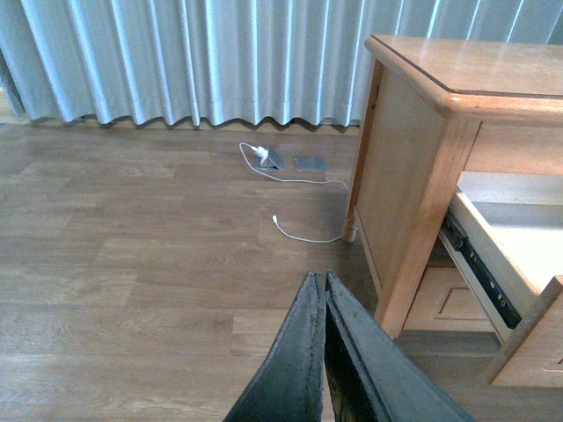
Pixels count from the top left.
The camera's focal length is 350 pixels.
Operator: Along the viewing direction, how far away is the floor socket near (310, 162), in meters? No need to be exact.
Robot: It's roughly 1.45 m from the lens.
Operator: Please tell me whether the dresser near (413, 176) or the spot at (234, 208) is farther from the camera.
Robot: It would be the spot at (234, 208).
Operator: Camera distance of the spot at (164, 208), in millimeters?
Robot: 1109 mm or so.
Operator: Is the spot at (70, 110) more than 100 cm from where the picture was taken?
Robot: Yes
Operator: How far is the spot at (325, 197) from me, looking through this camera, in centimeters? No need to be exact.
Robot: 121 cm or so.
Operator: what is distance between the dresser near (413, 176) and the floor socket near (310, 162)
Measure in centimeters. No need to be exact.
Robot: About 99 cm, straight-line.
